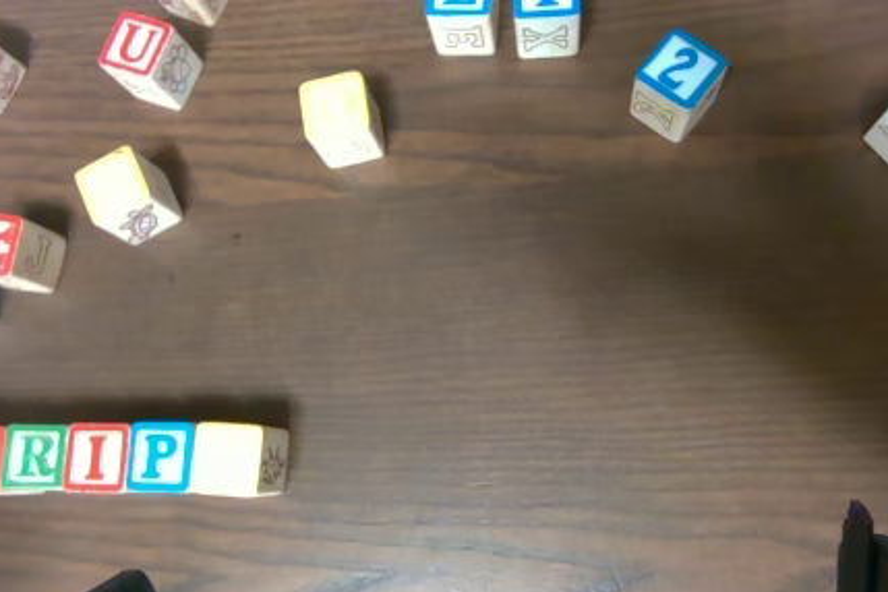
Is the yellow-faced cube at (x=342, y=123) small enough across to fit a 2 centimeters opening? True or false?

False

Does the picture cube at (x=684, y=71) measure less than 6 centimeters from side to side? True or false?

True

